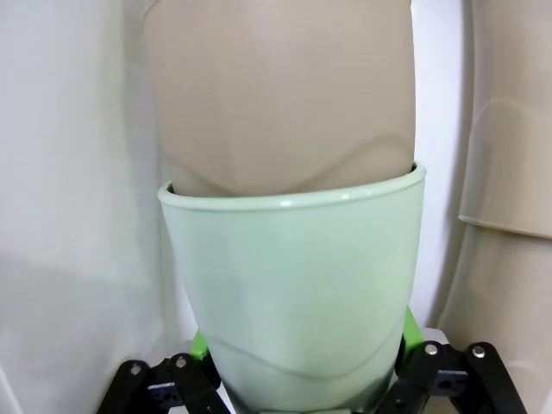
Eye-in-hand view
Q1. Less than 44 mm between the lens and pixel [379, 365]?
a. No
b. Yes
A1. a

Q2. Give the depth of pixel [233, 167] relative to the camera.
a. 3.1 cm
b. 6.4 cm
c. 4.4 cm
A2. b

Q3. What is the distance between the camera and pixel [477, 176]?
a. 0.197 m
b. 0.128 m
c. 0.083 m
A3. b

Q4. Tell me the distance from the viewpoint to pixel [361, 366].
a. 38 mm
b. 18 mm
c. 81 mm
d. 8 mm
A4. c

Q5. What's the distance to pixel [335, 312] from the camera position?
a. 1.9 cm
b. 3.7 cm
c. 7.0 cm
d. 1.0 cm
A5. c

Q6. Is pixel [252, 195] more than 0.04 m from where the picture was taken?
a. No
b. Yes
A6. b

